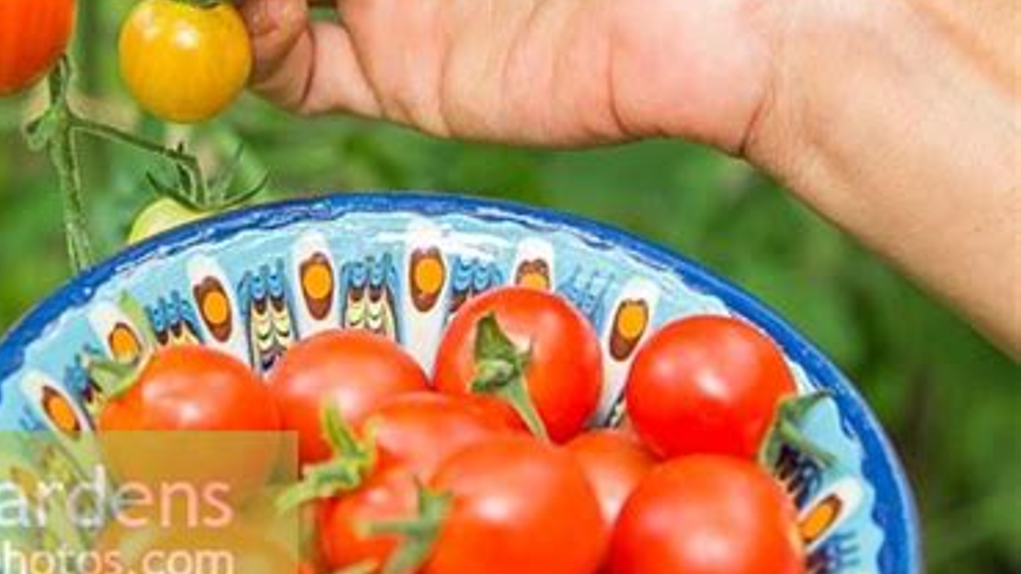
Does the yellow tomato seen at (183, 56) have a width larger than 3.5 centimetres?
No
